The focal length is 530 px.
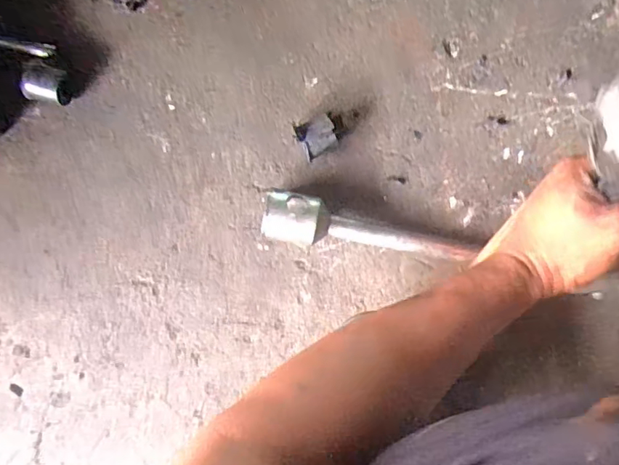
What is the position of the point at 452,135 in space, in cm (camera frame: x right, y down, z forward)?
(16.0, -10.9, 59.7)

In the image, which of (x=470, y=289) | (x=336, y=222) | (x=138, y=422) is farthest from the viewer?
(x=138, y=422)

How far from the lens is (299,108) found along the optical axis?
1.990ft

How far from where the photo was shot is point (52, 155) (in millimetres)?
629

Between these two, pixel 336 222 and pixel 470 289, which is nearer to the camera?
pixel 470 289

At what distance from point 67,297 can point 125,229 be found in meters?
0.109

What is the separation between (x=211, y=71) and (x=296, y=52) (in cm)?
9.9

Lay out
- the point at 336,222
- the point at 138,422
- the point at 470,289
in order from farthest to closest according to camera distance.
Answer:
the point at 138,422, the point at 336,222, the point at 470,289

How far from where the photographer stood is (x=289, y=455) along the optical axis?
0.952ft

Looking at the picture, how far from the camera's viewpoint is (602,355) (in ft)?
1.943

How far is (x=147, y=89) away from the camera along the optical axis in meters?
0.613

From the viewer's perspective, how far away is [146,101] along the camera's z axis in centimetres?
61.4

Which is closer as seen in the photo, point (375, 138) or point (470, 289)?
point (470, 289)

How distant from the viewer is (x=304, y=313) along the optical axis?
0.619 m

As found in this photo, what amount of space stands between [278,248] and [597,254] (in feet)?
1.116

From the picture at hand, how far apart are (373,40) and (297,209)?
0.212m

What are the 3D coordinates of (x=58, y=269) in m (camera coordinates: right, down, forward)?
(-0.297, 0.044, 0.630)

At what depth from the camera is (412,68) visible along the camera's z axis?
597 millimetres

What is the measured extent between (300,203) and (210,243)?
0.127m

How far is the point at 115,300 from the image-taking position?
633 millimetres

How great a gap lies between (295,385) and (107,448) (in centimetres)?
42.1

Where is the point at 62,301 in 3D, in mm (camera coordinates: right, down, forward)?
(-296, 83, 637)
